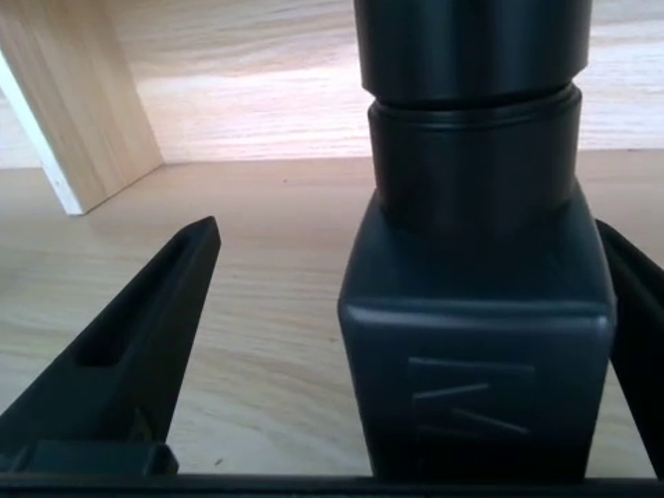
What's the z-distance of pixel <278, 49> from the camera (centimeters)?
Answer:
34.3 centimeters
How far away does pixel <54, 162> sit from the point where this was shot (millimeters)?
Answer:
340 millimeters
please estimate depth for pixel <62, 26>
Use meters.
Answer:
0.335 meters
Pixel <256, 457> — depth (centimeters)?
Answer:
14.9 centimeters
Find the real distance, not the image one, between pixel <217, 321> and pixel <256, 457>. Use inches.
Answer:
3.2 inches
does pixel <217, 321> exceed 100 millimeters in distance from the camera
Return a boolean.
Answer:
true
